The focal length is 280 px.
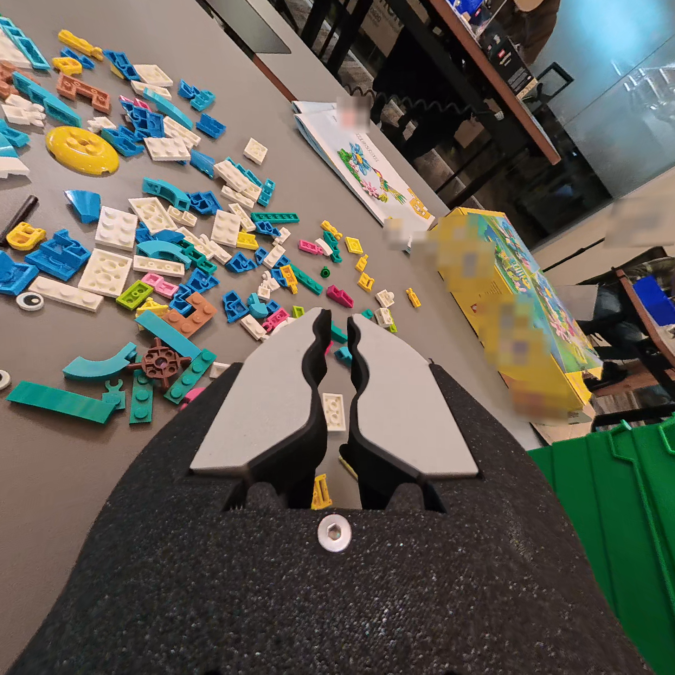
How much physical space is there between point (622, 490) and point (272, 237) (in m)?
0.296

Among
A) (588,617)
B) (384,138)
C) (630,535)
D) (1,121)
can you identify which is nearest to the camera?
(588,617)

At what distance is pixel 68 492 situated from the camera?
0.108 metres

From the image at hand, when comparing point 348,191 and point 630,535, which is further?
point 348,191

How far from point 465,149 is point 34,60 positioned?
3994 millimetres

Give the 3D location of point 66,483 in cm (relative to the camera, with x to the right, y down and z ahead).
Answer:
(-10.4, 5.6, 10.9)

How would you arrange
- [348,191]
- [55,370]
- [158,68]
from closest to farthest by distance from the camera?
[55,370]
[158,68]
[348,191]

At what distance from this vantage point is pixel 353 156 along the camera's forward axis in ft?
1.160

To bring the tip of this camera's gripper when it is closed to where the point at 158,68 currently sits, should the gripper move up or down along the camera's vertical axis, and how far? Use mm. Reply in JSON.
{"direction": "up", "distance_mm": 200}

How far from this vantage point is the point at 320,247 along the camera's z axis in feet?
0.804

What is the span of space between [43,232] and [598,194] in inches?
169.10

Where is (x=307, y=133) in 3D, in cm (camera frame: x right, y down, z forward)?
(-3.3, -22.2, 30.8)

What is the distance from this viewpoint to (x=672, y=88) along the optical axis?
7.740 feet

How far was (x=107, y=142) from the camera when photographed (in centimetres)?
17.6

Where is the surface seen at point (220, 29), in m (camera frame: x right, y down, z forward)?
(-0.127, -0.335, 0.308)

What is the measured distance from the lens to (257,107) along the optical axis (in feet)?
0.939

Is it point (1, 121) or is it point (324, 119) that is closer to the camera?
point (1, 121)

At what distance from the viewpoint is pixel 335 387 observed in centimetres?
20.1

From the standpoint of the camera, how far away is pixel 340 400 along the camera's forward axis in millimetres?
195

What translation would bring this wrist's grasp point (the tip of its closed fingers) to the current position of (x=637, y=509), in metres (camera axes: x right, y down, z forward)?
(0.178, 0.112, 0.025)

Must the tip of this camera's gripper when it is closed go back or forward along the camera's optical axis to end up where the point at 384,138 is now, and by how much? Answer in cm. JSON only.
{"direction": "forward", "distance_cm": 31.4}

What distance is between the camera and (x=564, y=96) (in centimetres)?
261.1

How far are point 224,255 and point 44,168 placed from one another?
0.095 m

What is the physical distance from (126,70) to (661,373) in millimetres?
2616

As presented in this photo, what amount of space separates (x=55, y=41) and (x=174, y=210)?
139mm

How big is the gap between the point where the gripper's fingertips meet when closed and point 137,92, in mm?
227

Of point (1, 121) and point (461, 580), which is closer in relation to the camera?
point (461, 580)
